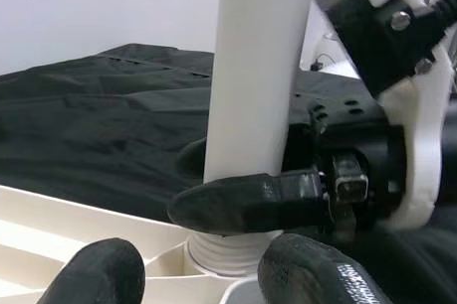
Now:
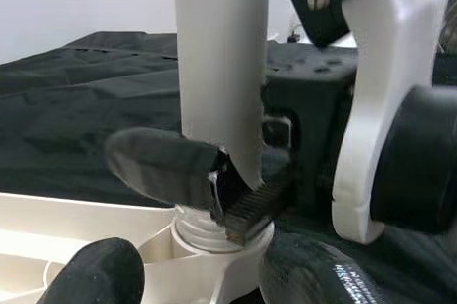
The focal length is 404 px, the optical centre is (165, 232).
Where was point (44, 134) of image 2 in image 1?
[79, 137]
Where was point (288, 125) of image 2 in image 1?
moved
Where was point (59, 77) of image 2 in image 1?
[94, 85]
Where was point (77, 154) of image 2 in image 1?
[109, 159]
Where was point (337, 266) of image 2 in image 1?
on the gripper
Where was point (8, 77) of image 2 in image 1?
[47, 80]
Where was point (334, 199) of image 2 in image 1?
moved
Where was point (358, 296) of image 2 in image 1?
on the gripper
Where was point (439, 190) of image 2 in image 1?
moved
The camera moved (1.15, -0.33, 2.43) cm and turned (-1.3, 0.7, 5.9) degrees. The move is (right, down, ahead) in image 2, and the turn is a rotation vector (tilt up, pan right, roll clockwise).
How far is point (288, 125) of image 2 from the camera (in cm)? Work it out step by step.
Same point in image 1: it moved, so can't triangulate
Depth: about 13.8 cm
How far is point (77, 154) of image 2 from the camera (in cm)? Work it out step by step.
Same point in image 1: (109, 159)
Lens distortion: small
With the camera's turn undone = (109, 159) rotated by (1.3, -0.7, -5.9) degrees = (96, 156)
Parallax in x = 96 - 77 = 19 px
Pixels from centre = 96 - 165 = -69 px
Depth = (focal length * move right - pixels from centre * move ahead) / parallax = (404 * 1.15 - (-69) * 2.43) / 19 = (464.6 - (-167.67)) / 19 = 632.27 / 19 = 33.3 cm
